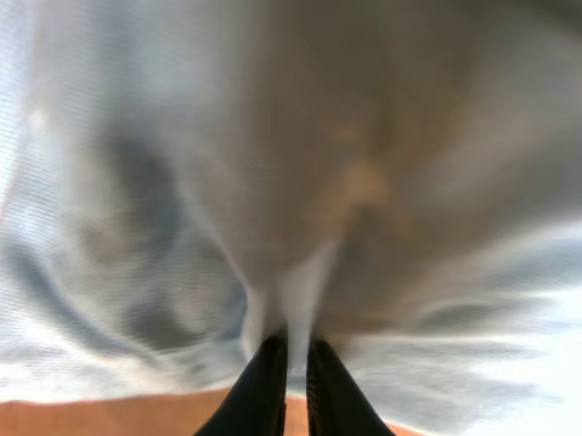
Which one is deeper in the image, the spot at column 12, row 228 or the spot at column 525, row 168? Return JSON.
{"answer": "spot at column 12, row 228"}
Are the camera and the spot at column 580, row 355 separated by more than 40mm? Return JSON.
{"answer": true}
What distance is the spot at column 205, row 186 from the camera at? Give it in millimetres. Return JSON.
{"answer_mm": 86}
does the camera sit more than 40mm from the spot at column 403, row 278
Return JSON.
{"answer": true}
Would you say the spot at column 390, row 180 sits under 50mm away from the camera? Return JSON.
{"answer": false}
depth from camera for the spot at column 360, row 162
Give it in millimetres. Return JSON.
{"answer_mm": 74}
